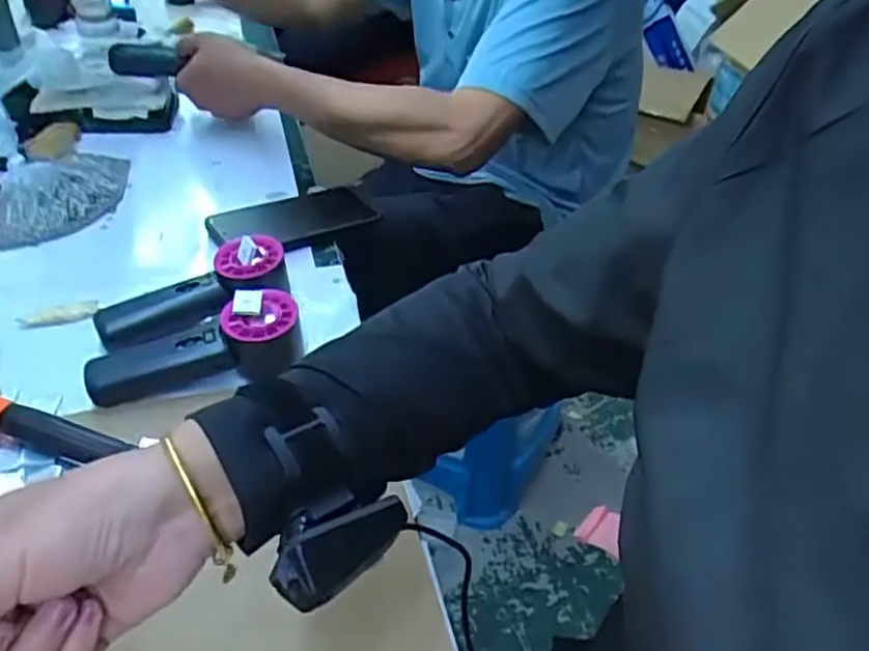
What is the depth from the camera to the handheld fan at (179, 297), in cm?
57.8
